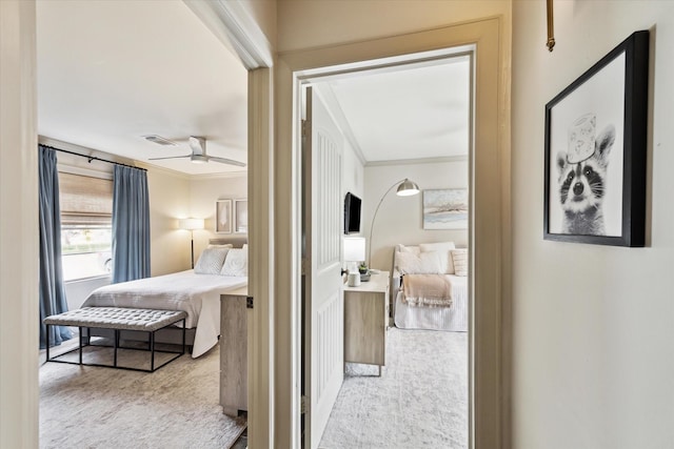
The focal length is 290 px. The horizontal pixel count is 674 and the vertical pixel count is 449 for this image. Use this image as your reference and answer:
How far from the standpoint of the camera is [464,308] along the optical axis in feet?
12.0

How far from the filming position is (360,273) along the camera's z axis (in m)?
3.12

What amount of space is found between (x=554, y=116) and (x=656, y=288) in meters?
0.54

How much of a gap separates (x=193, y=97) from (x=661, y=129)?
2.77 m

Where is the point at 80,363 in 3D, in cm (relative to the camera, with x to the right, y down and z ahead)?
(-255, 138, 286)

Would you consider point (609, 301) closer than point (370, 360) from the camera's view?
Yes

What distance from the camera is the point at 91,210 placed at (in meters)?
4.05

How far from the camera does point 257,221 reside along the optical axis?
4.50ft

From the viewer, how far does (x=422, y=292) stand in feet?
12.3

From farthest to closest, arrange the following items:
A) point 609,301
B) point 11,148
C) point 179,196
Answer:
point 179,196
point 609,301
point 11,148

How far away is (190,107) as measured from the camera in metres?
2.63

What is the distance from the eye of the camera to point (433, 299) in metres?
3.72

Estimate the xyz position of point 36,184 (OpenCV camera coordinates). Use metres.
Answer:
(-0.61, -0.08, 0.59)

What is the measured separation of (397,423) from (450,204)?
3.51 m

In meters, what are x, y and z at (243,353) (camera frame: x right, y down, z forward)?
(-0.65, 0.91, 2.02)

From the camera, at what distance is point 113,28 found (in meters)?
1.59

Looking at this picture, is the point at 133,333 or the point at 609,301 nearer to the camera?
the point at 609,301

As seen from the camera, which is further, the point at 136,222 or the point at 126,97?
the point at 136,222

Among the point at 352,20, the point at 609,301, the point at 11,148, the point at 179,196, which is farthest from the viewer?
the point at 179,196

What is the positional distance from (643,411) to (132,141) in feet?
15.2

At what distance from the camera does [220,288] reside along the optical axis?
11.3ft

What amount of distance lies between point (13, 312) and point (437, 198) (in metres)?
4.79

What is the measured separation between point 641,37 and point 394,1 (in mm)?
1041
